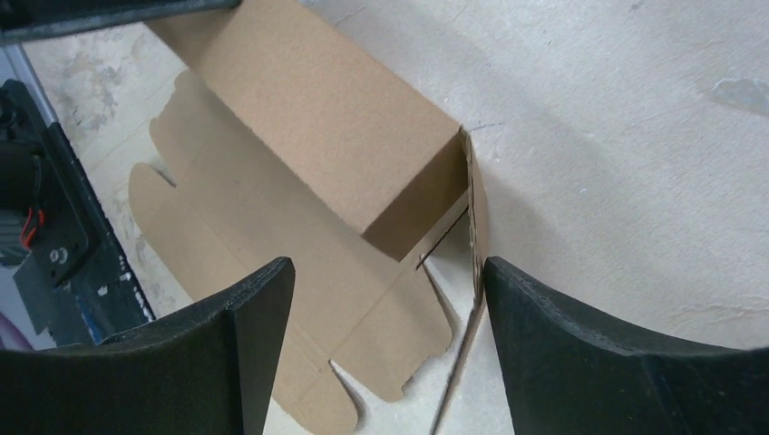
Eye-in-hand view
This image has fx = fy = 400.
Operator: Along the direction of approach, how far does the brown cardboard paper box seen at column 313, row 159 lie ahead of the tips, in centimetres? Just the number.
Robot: 2.1
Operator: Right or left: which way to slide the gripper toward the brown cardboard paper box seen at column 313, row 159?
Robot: left
